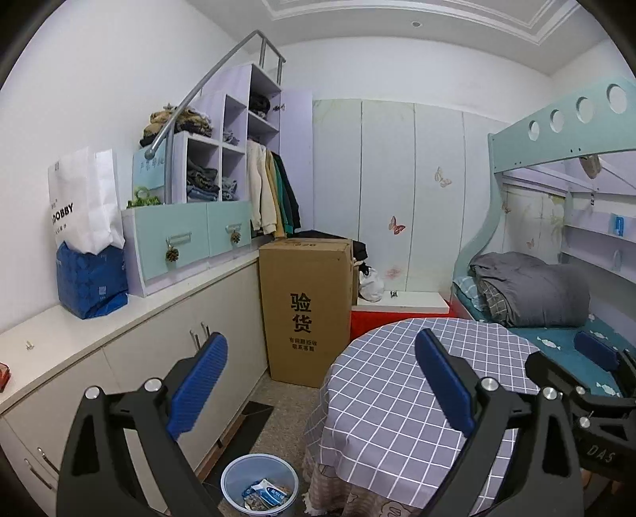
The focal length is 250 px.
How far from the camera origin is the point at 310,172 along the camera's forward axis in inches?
65.95

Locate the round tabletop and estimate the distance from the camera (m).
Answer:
(398,382), 0.425 m

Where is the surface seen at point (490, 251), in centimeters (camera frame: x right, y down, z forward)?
(132.2, -11.4, 156.8)

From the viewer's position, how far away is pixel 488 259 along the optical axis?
1447 millimetres

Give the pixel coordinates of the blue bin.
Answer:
[259,487]

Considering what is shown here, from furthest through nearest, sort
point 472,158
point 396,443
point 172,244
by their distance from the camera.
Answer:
point 472,158, point 172,244, point 396,443

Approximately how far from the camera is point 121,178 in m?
0.780

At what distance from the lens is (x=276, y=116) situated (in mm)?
1584

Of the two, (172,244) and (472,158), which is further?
(472,158)

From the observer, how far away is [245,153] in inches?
47.92

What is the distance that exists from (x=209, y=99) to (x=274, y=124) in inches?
29.17

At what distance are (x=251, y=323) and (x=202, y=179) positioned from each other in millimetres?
735

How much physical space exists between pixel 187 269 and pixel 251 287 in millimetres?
374

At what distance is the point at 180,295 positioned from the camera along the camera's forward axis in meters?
0.704

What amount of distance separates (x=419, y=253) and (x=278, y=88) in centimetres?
164.9

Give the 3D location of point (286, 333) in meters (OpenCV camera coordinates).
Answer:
(-0.183, 0.364, 1.280)

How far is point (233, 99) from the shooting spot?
1.020 m

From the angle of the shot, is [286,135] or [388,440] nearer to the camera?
[388,440]

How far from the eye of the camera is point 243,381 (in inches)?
43.50
